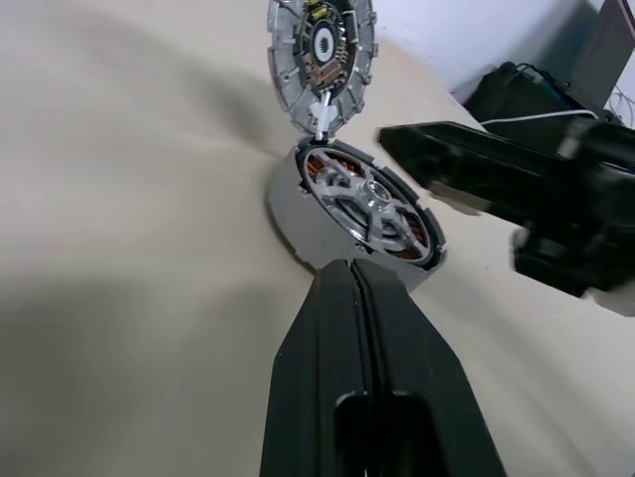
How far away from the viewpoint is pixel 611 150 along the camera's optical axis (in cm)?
13.2

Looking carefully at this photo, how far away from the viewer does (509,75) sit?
979 mm

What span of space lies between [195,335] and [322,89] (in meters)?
0.143

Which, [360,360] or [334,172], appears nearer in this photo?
[360,360]

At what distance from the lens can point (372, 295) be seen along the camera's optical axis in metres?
0.074

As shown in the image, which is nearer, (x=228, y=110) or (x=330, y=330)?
(x=330, y=330)

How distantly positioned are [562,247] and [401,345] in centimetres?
12.3

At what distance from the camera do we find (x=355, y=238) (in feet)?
0.511

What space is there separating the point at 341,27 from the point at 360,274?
0.171 meters

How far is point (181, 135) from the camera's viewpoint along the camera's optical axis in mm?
196

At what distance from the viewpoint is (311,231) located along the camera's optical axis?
0.164 meters

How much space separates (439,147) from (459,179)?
0.63 inches

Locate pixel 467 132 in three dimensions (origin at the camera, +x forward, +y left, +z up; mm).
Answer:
(155, -59, 42)

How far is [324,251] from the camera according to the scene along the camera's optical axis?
16.2cm

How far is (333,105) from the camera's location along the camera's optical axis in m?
0.212

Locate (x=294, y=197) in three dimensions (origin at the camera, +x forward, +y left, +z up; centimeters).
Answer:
(16.8, 1.1, 1.8)

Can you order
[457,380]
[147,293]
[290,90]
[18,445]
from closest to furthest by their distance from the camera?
1. [457,380]
2. [18,445]
3. [147,293]
4. [290,90]

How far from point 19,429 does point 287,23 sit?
0.565ft

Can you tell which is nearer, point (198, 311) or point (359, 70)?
point (198, 311)

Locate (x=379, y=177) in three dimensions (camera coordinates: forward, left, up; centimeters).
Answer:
(20.9, -3.2, 3.3)

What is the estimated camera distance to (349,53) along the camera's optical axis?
21.5 cm

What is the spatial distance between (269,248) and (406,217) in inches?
2.83

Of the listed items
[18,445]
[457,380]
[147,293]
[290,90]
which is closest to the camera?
[457,380]
